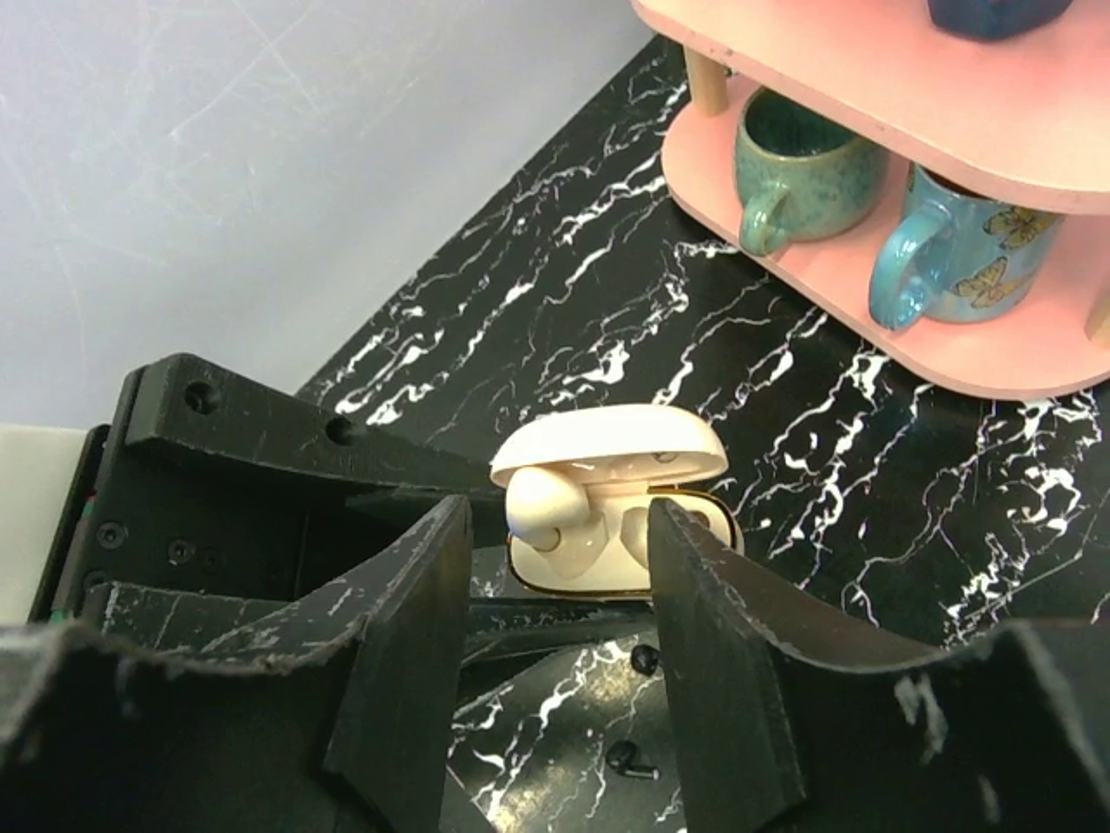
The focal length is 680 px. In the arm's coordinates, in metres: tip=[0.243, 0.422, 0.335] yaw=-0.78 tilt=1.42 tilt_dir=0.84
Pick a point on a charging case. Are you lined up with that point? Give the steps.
Charging case: at (630, 455)
Going straight down, the gripper lands at: (553, 512)
Error right in the image ≈ 0.019 m
Error up in the image ≈ 0.008 m
Image right, in the arm's axes = (cos(yaw), sin(yaw)) = (cos(-0.78), sin(-0.78)) = (0.711, -0.703)
Image up, in the arm's axes = (-sin(yaw), cos(yaw)) = (0.703, 0.711)
Move = error right × image right + error up × image up = 0.019 × (0.711, -0.703) + 0.008 × (0.703, 0.711) = (0.019, -0.008) m
Goal = tip + move = (0.243, 0.422) + (0.019, -0.008) = (0.262, 0.414) m
Distance to move = √(0.019² + (-0.008)²) = 0.021 m
Lined up (within 0.02 m)? 0.021 ≥ 0.02, so no
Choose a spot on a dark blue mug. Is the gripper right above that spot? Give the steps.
Dark blue mug: at (989, 25)
Going straight down, the gripper lands at: (553, 512)
Error right in the image ≈ 0.182 m
Error up in the image ≈ 0.263 m
Image right, in the arm's axes = (cos(yaw), sin(yaw)) = (cos(-0.78), sin(-0.78)) = (0.711, -0.703)
Image up, in the arm's axes = (-sin(yaw), cos(yaw)) = (0.703, 0.711)
Move = error right × image right + error up × image up = 0.182 × (0.711, -0.703) + 0.263 × (0.703, 0.711) = (0.314, 0.059) m
Goal = tip + move = (0.243, 0.422) + (0.314, 0.059) = (0.557, 0.481) m
Distance to move = √(0.314² + 0.059²) = 0.319 m
Lined up (within 0.02 m)? 0.319 ≥ 0.02, so no
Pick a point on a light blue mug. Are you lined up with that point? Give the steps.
Light blue mug: at (965, 252)
Going straight down, the gripper lands at: (553, 512)
Error right in the image ≈ 0.174 m
Error up in the image ≈ 0.217 m
Image right, in the arm's axes = (cos(yaw), sin(yaw)) = (cos(-0.78), sin(-0.78)) = (0.711, -0.703)
Image up, in the arm's axes = (-sin(yaw), cos(yaw)) = (0.703, 0.711)
Move = error right × image right + error up × image up = 0.174 × (0.711, -0.703) + 0.217 × (0.703, 0.711) = (0.276, 0.032) m
Goal = tip + move = (0.243, 0.422) + (0.276, 0.032) = (0.519, 0.454) m
Distance to move = √(0.276² + 0.032²) = 0.278 m
Lined up (within 0.02 m)? 0.278 ≥ 0.02, so no
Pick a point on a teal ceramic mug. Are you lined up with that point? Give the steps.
Teal ceramic mug: at (810, 177)
Going straight down, the gripper lands at: (553, 512)
Error right in the image ≈ 0.106 m
Error up in the image ≈ 0.303 m
Image right, in the arm's axes = (cos(yaw), sin(yaw)) = (cos(-0.78), sin(-0.78)) = (0.711, -0.703)
Image up, in the arm's axes = (-sin(yaw), cos(yaw)) = (0.703, 0.711)
Move = error right × image right + error up × image up = 0.106 × (0.711, -0.703) + 0.303 × (0.703, 0.711) = (0.288, 0.141) m
Goal = tip + move = (0.243, 0.422) + (0.288, 0.141) = (0.531, 0.563) m
Distance to move = √(0.288² + 0.141²) = 0.321 m
Lined up (within 0.02 m)? 0.321 ≥ 0.02, so no
